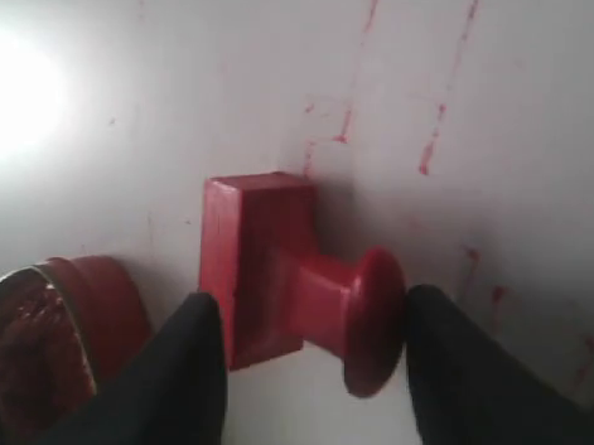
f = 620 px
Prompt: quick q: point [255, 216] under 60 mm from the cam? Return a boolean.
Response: False

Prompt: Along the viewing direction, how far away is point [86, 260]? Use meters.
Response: ~0.192 m

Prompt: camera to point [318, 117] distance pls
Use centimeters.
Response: ~14.4 cm

